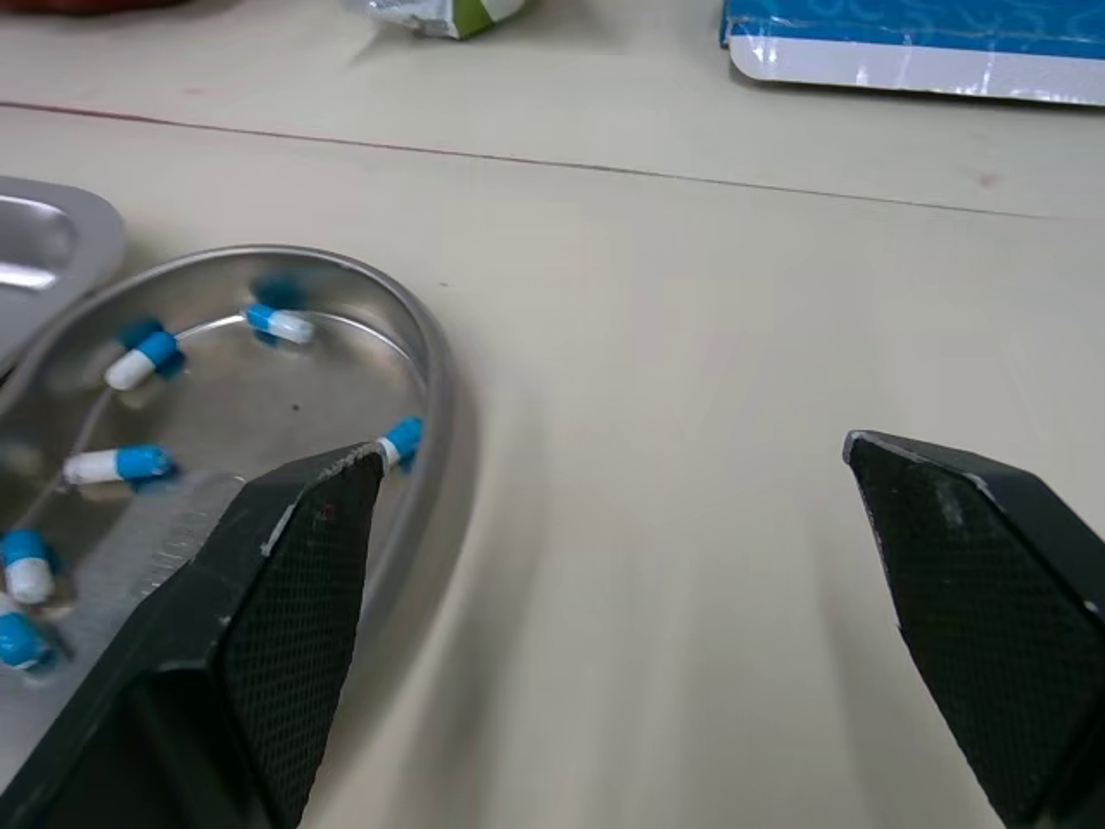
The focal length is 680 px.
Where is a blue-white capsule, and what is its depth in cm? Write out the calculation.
Position in the image: (132, 461)
Edges: (62, 469), (172, 459)
Span in the image = √((172 - 62)² + (469 - 459)²) = 110 px
Real span ≈ 2.7 cm
Depth = focal length · real span / span in the image = 680 · 2.7 / 110 = 16.7 cm
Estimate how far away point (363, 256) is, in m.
0.226
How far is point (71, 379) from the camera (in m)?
0.177
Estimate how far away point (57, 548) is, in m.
0.155
